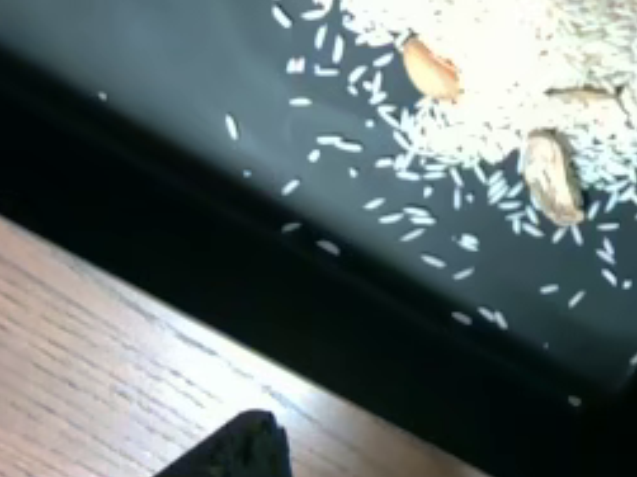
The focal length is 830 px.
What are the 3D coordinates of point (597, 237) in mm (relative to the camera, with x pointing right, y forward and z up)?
(77, 221, 0)

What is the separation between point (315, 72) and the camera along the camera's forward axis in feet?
0.722

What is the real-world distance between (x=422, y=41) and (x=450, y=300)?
2.96 inches

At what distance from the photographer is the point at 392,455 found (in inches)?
10.52

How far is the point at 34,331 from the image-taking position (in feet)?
0.898

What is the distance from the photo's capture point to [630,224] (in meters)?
0.218

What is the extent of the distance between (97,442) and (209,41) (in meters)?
0.135

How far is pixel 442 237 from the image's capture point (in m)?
0.231

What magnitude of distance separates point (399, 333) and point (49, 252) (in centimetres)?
10.3

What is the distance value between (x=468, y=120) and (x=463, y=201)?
0.024 meters

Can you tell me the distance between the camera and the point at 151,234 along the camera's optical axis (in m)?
0.226

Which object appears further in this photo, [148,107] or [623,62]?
[148,107]

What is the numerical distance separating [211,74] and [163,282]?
0.056 meters

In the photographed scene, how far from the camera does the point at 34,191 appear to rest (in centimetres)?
22.0

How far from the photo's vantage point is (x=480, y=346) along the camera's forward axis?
24.2 cm

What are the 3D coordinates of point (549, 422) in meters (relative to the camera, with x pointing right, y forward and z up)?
(0.067, 0.237, -0.054)

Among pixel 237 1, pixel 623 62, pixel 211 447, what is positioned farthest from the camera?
pixel 237 1

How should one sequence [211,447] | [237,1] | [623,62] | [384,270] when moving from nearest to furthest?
[211,447]
[623,62]
[237,1]
[384,270]

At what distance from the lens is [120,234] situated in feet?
0.726

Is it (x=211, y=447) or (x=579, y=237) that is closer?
(x=211, y=447)

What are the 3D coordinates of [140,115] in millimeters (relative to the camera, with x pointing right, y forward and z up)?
(-46, 236, 33)

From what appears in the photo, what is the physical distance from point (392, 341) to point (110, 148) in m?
0.092

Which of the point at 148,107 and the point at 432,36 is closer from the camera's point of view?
the point at 432,36
